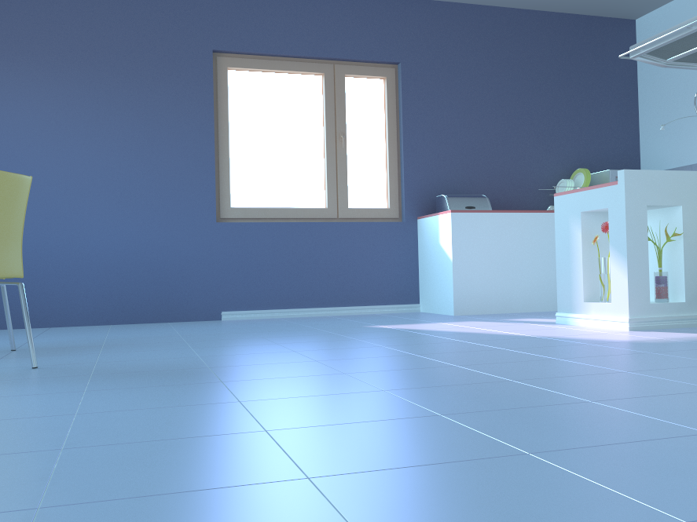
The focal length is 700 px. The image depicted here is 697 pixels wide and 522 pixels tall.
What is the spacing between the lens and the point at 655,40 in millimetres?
3975

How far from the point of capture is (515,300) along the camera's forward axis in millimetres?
5088

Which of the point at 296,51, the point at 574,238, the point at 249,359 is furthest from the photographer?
the point at 296,51

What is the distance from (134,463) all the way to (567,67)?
18.5ft

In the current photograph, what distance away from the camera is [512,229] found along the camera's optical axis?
509 centimetres

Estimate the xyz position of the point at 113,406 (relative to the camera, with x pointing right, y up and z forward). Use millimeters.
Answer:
(-586, -363, 1731)

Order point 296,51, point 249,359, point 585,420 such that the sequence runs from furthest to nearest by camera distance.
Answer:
point 296,51 → point 249,359 → point 585,420

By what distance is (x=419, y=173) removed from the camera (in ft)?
18.2

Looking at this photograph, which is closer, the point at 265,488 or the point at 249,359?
the point at 265,488

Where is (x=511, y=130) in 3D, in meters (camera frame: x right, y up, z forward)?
(1.35, 1.08, 5.79)

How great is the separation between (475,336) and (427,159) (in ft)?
8.19

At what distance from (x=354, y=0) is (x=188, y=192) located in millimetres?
1990

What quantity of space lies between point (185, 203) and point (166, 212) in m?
0.15

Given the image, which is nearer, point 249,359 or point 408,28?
point 249,359

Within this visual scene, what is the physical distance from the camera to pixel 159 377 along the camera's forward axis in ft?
7.23

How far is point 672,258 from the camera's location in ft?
12.0

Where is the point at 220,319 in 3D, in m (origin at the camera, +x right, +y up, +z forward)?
(-0.93, -0.43, 5.04)

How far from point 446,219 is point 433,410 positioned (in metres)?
3.53

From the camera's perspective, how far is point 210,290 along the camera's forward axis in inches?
198

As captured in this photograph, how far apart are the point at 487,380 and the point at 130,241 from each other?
3476 mm

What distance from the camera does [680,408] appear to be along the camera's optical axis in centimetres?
155

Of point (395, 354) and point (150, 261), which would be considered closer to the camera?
point (395, 354)

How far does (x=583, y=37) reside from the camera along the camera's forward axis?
19.8 ft
